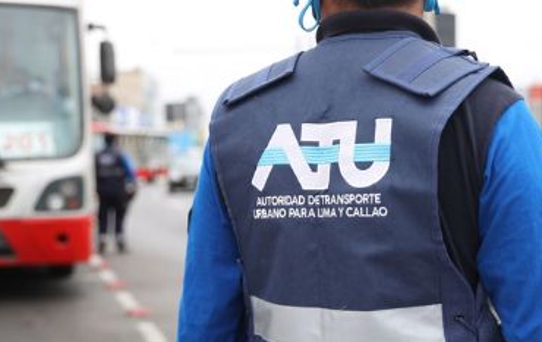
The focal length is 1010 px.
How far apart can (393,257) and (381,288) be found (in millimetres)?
56

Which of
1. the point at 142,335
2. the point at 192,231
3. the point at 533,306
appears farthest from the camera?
the point at 142,335

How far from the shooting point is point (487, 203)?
5.44 feet

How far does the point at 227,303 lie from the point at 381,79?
21.6 inches

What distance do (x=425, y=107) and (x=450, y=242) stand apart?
23 cm

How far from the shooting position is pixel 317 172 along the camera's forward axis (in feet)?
5.66

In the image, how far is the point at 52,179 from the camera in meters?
9.70

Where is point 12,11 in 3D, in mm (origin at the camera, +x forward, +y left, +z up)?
(10055, 2554, 1578)

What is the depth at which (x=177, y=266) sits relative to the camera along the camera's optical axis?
1364 cm

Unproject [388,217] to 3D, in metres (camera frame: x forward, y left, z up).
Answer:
(1.67, -0.20, -0.08)

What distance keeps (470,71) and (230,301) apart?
0.65m

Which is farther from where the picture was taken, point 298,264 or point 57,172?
point 57,172

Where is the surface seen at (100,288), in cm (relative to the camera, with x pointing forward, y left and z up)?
(1132, 191, -131)

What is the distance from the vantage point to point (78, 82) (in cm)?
1018

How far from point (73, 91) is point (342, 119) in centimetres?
873

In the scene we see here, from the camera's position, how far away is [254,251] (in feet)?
6.06

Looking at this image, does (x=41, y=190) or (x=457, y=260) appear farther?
(x=41, y=190)

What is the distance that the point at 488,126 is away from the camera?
1657 mm

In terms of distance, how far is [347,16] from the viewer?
1816 mm

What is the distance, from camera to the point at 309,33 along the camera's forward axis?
2163 mm

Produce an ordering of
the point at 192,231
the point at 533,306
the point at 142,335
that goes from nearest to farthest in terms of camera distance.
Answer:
the point at 533,306 → the point at 192,231 → the point at 142,335

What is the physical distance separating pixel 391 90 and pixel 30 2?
890 centimetres
